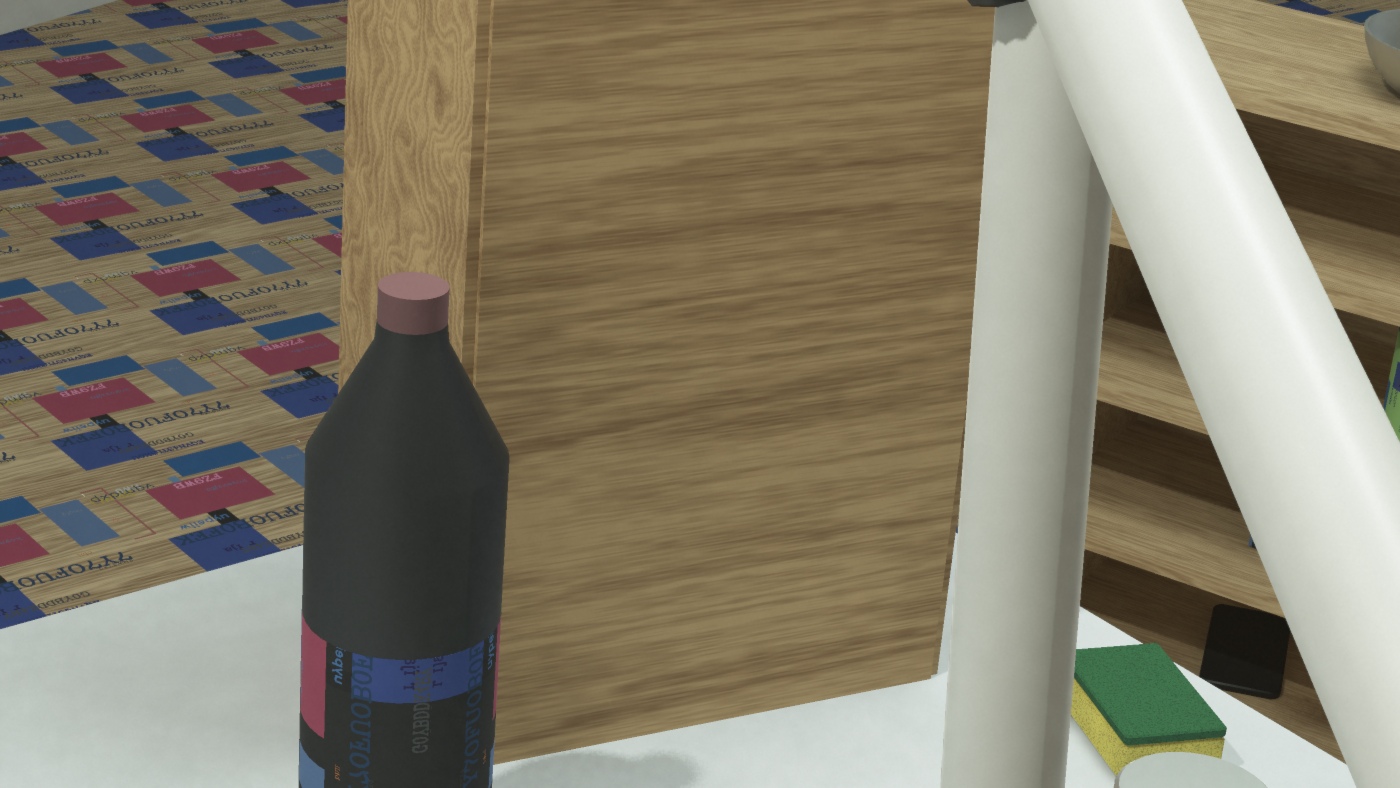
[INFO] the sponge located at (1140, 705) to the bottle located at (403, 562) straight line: 46 centimetres
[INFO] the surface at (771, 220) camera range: 135 centimetres
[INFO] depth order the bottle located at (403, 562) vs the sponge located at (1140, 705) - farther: the sponge
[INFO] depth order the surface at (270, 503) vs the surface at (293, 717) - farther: the surface at (270, 503)
